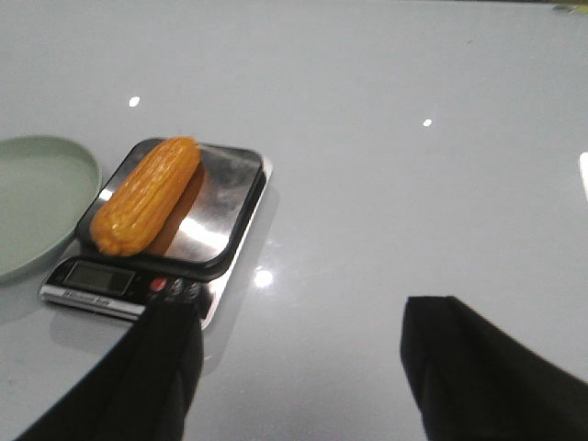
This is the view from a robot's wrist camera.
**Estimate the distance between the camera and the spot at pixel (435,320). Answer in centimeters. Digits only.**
10.0

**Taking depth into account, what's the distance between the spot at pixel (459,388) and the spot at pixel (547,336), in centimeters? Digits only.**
31.2

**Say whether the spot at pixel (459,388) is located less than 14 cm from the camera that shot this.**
yes

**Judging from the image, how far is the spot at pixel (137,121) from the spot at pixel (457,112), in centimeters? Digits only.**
37.8

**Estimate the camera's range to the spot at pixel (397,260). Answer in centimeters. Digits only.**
39.3

